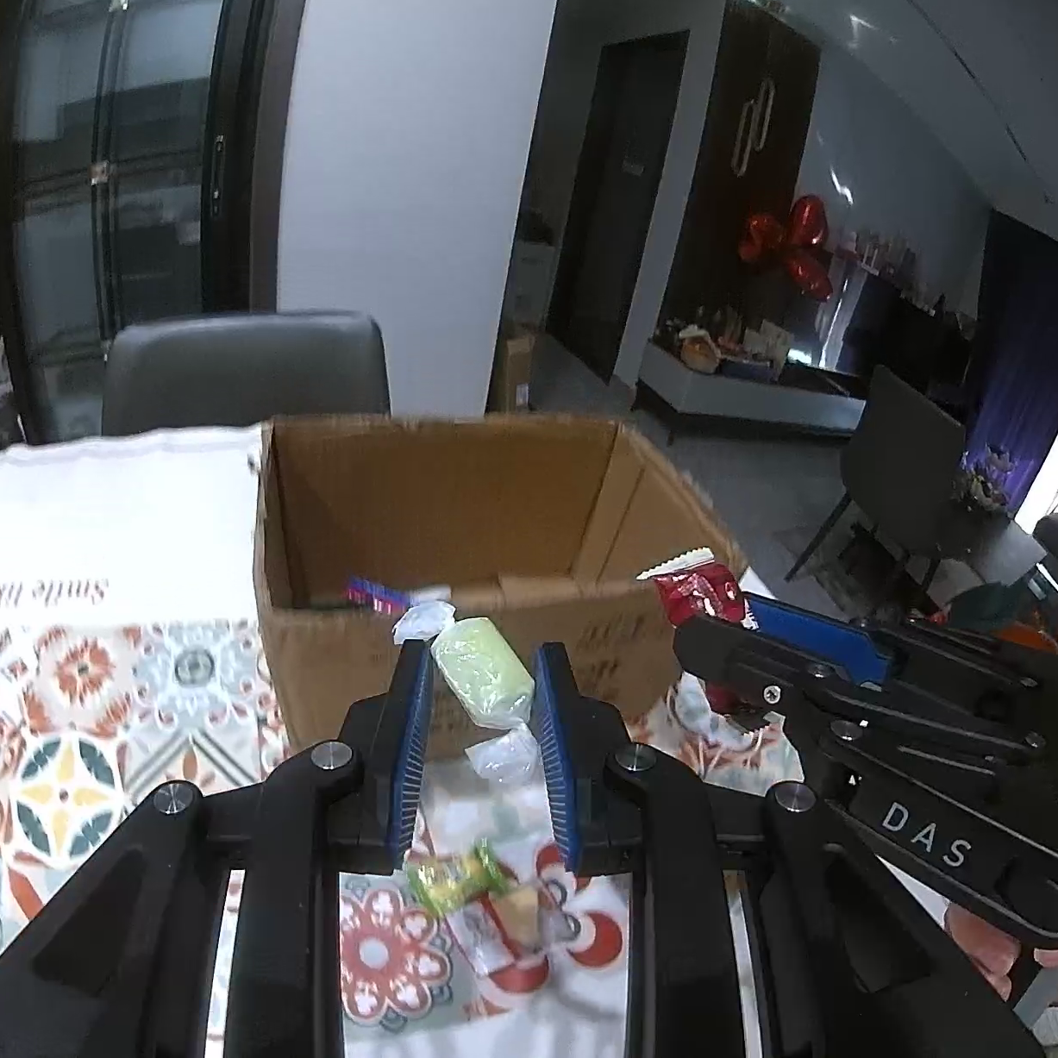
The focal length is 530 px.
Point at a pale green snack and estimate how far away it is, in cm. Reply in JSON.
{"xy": [477, 662], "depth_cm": 12.5}
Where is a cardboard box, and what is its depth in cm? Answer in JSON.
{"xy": [539, 515], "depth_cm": 37.7}
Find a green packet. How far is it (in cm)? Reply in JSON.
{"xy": [443, 885], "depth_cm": 22.5}
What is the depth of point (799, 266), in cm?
195.0
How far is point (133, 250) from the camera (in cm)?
101.1
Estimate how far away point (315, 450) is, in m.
0.29
